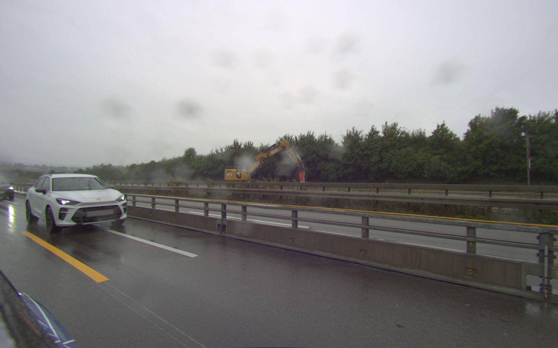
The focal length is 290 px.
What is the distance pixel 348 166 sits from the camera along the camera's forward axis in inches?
1603

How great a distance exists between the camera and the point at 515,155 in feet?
92.7

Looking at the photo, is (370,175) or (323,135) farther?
(323,135)

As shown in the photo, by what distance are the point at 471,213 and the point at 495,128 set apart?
2694cm

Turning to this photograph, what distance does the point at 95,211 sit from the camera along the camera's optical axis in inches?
330

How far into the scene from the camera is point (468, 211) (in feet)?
34.9

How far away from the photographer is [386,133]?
38.6m

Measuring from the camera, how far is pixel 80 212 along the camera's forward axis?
8.13 meters

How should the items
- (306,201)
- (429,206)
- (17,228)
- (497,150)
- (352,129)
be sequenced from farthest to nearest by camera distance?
(352,129), (497,150), (306,201), (429,206), (17,228)

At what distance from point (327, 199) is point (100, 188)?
9716 millimetres

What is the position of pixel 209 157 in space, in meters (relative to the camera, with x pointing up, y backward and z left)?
(3.19, -59.63, 13.34)

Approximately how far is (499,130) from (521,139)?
2955mm

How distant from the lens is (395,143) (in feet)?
122

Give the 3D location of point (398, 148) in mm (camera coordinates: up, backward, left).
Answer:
(2989, -36452, -15610)

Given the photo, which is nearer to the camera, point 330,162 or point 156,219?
point 156,219

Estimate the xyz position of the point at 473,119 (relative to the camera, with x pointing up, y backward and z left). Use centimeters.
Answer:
(564, -3168, -2169)

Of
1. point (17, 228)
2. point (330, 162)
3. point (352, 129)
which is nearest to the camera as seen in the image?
point (17, 228)

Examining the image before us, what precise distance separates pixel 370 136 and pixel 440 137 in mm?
8651

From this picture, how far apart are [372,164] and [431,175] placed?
269 inches

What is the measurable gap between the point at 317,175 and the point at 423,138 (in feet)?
48.7

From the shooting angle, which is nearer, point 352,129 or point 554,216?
point 554,216

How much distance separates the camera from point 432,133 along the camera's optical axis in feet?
112

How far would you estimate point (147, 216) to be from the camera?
9.77m
